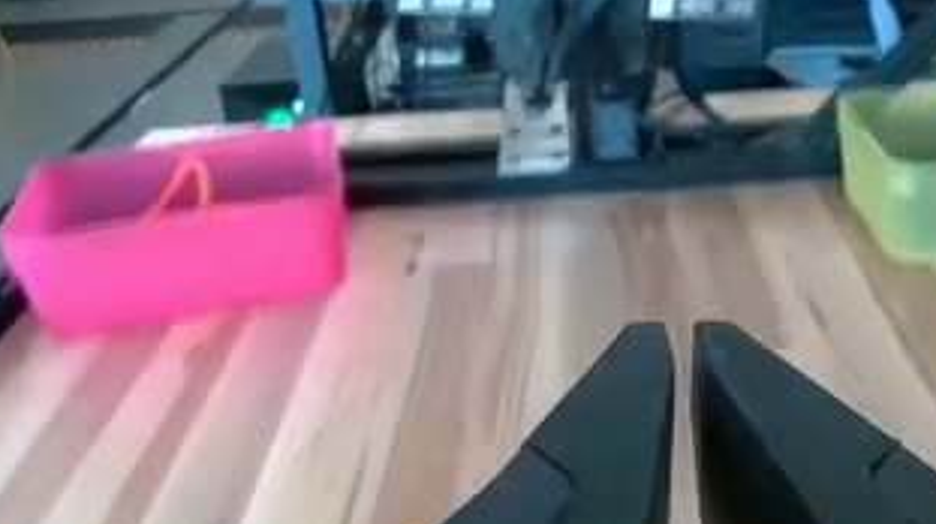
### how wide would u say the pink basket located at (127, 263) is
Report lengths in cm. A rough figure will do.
About 18 centimetres.

